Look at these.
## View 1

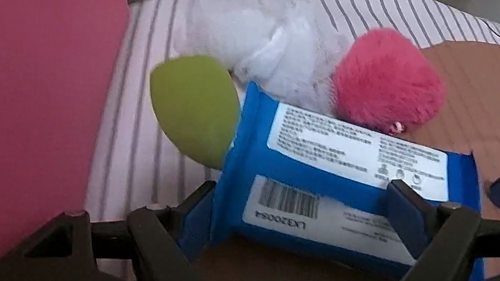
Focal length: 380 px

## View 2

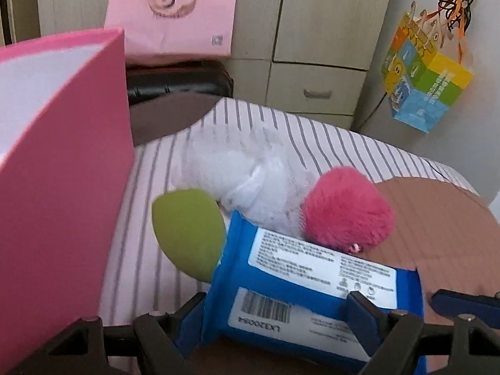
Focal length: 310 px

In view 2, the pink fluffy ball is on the right.
